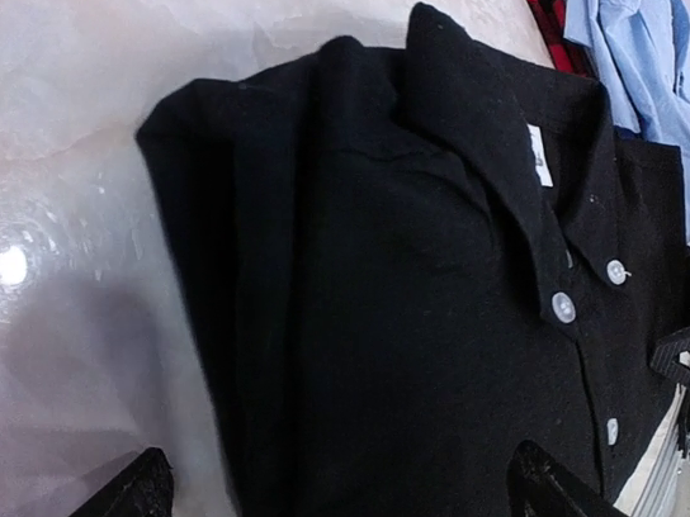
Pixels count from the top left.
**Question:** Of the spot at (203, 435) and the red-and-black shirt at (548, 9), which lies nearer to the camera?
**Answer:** the spot at (203, 435)

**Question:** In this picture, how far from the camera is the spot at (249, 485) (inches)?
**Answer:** 4.1 inches

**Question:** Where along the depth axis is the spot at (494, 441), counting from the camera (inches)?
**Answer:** 4.5 inches

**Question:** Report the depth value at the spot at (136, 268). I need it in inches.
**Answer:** 3.9 inches

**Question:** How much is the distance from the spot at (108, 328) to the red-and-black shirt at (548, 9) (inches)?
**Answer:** 13.1 inches

